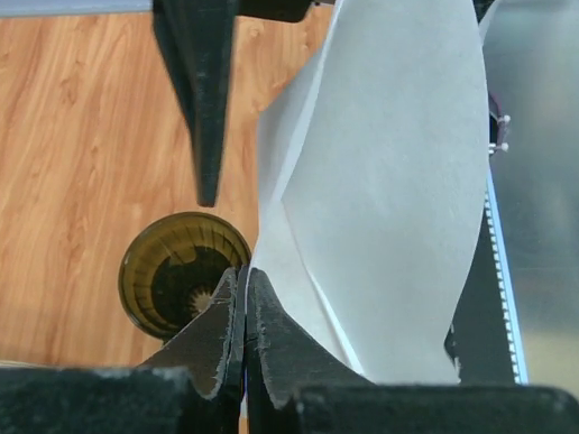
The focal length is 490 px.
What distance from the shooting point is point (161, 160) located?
24.51 inches

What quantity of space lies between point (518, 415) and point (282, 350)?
0.057 meters

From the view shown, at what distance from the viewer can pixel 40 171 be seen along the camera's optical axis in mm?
619

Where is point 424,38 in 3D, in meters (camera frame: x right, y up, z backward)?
(0.041, 0.054, -0.151)

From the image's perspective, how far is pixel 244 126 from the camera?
645 millimetres

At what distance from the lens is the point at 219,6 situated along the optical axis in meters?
0.133

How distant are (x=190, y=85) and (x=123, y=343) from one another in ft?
1.358

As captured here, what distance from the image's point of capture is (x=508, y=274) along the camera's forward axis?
54.2cm

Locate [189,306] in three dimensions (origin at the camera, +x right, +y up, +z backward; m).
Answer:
(-0.092, -0.081, -0.433)

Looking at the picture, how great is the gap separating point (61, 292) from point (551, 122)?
63.4cm

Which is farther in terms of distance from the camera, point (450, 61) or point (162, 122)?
point (162, 122)

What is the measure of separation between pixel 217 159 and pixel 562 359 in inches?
18.94

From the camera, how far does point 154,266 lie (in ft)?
1.310

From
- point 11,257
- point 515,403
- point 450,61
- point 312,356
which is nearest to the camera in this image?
point 515,403

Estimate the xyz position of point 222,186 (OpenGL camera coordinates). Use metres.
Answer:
(-0.084, 0.038, -0.603)

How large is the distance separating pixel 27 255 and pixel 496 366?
0.538 m

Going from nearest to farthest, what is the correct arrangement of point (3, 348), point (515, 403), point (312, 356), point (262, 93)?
point (515, 403) < point (312, 356) < point (3, 348) < point (262, 93)

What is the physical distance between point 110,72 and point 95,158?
0.153 meters

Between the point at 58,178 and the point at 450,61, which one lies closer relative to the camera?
the point at 450,61

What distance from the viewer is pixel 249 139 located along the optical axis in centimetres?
63.5

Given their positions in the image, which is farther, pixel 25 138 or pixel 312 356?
pixel 25 138

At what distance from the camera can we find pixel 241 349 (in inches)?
3.55

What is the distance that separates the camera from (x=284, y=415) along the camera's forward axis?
0.141 feet
